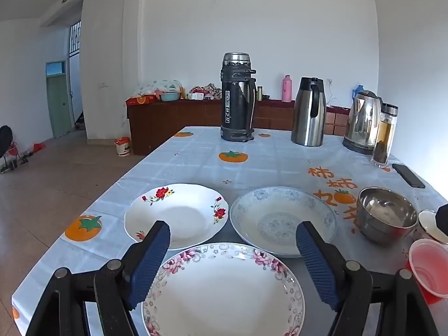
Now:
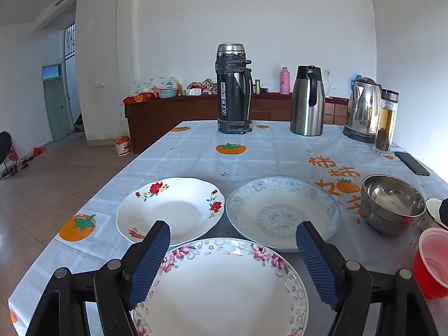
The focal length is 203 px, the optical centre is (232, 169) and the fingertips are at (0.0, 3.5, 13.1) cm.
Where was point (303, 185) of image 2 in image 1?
[303, 195]
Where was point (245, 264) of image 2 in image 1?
[247, 268]
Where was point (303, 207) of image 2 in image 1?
[302, 216]
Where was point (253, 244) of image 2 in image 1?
[255, 250]
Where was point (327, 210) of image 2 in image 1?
[325, 219]
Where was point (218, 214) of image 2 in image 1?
[222, 221]
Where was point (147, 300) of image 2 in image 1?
[152, 299]
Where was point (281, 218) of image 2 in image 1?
[281, 226]
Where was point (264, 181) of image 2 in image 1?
[266, 190]
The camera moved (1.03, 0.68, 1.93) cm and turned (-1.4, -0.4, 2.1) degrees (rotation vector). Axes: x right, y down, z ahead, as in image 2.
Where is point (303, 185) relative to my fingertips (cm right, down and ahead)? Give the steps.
In image 1: (303, 195)
Lens distortion: small
With the camera's turn undone = (303, 195) rotated by (1.4, 0.4, -2.1) degrees = (305, 187)
Parallax in x = 305 - 303 = 2 px, too small to triangulate
Depth by eye ~ 35.1 cm
Right of the camera ~ 13.0 cm
Down from the camera ~ 2.9 cm
From the fingertips = (right, down, depth) - fingertips = (13.0, 2.9, 35.1) - (0.0, 3.5, 13.1) = (13.0, -0.6, 22.0) cm
If I closed now, would that point be between the fingertips? no
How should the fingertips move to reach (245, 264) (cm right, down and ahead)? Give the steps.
In image 1: (247, 268)
Lens distortion: too large to triangulate
Depth by eye ~ 22.3 cm
Right of the camera ~ 1.6 cm
Down from the camera ~ 11.4 cm
From the fingertips = (right, down, depth) - fingertips = (1.6, 11.4, 22.3) - (0.0, 3.5, 13.1) = (1.6, 7.9, 9.2) cm
If I closed now, would that point be between the fingertips? no
